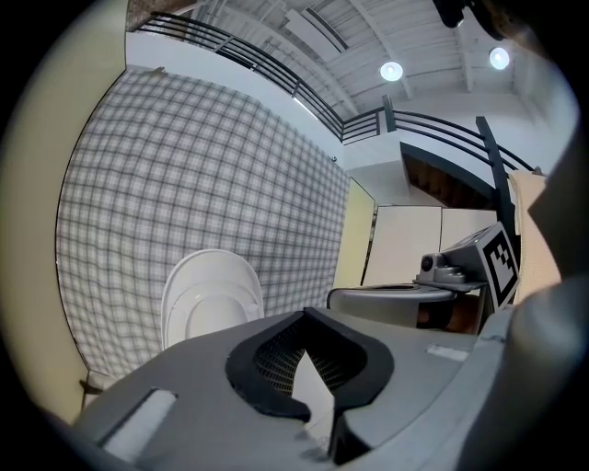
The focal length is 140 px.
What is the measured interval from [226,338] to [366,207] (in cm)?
176.6

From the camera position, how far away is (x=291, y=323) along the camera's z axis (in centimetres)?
8.6

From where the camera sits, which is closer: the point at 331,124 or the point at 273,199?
the point at 273,199

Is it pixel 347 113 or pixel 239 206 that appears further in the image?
pixel 347 113

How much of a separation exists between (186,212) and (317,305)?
3.725 ft

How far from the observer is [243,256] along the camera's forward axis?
649mm

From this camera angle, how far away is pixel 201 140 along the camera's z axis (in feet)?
1.53

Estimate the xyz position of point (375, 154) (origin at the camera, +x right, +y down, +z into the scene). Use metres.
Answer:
(1.263, -1.330, 1.831)

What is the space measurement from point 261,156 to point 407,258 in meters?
1.80

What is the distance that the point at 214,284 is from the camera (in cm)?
37.5

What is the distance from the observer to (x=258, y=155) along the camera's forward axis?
0.64m

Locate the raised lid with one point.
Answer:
(211, 297)

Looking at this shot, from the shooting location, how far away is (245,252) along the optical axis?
65.3 cm

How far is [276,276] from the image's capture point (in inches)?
31.29

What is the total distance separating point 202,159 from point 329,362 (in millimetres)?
727

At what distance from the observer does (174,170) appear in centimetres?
43.0

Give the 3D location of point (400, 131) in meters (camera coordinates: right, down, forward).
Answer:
(1.634, -1.673, 1.542)

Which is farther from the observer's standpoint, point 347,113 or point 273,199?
point 347,113
